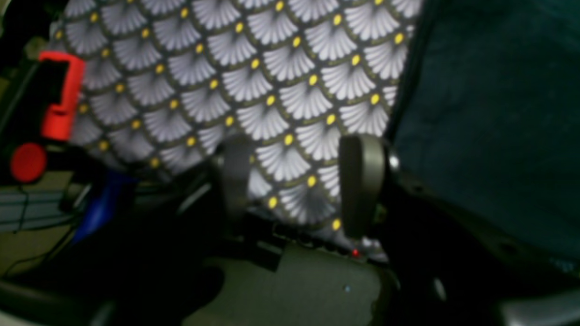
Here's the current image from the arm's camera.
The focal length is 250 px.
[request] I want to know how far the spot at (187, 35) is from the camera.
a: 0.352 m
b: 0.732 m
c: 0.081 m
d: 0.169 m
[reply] d
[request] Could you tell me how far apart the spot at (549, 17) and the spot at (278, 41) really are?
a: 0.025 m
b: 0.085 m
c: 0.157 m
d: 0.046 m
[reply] c
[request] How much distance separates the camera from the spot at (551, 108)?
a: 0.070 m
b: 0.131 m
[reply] b
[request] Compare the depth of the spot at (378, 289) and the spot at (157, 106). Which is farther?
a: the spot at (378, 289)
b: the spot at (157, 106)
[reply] a
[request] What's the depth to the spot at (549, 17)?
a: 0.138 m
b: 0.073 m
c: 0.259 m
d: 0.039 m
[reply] a
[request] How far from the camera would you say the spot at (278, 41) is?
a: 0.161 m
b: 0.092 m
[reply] a
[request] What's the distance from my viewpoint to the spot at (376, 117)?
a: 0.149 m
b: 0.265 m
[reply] a
